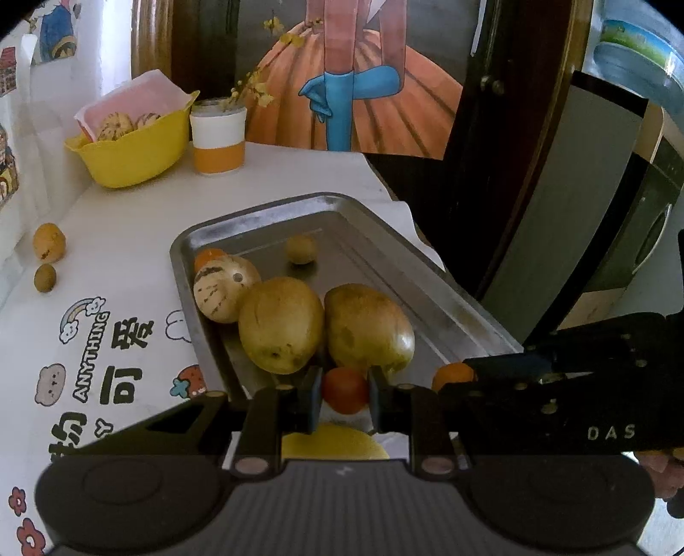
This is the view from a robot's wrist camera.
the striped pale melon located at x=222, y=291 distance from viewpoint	0.200 metres
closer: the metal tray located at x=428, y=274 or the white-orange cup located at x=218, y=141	the metal tray
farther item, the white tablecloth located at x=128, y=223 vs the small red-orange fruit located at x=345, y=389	the white tablecloth
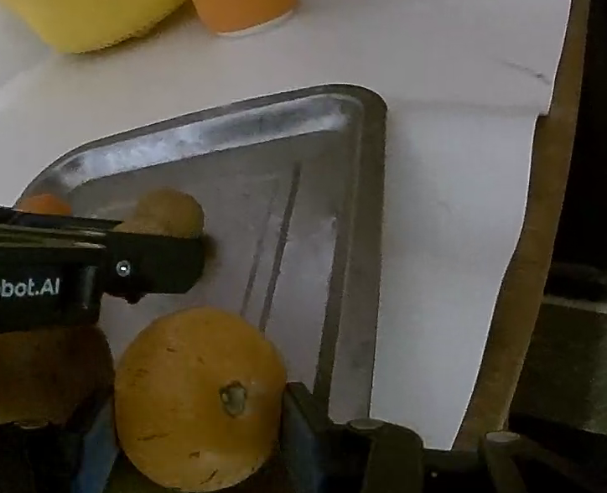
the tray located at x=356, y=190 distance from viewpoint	0.234 metres
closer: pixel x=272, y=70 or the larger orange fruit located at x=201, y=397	the larger orange fruit located at x=201, y=397
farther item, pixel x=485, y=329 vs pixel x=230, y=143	pixel x=230, y=143
